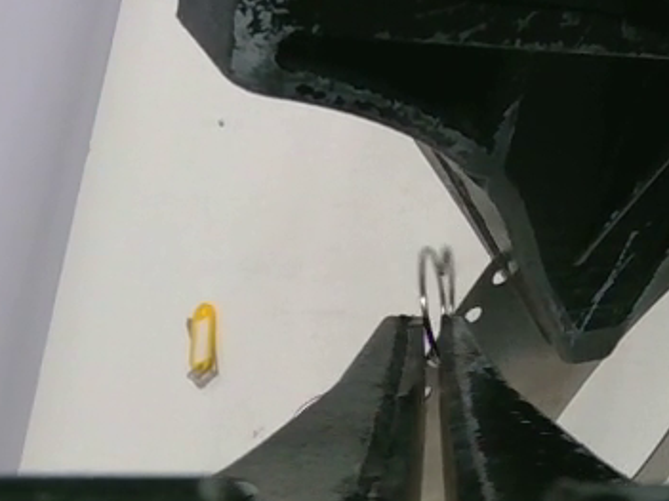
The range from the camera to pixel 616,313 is 155 mm.
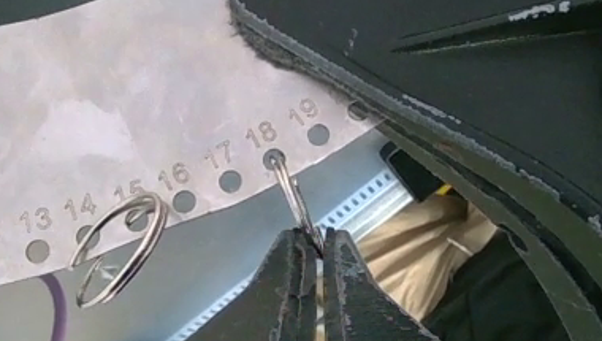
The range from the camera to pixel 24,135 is 150 mm.
